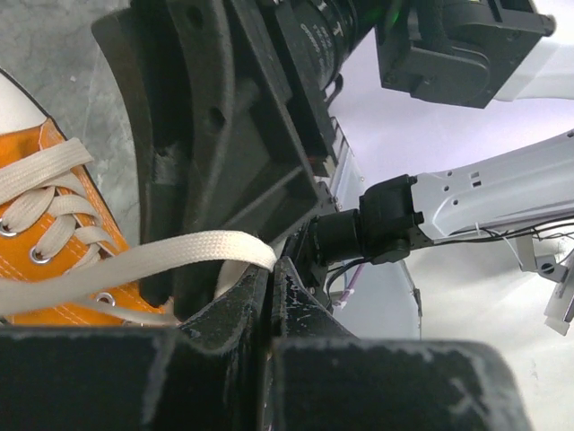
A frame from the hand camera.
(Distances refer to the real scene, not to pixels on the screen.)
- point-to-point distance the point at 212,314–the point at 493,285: 122.6cm
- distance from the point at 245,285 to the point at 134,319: 9.5cm
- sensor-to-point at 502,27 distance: 19.1cm
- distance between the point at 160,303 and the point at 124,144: 15.6cm
